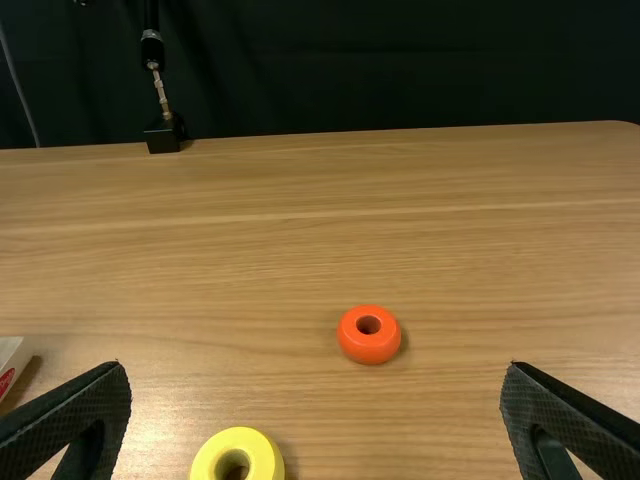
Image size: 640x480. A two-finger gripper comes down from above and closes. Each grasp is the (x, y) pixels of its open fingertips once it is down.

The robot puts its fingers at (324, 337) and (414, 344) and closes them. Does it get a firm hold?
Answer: Yes

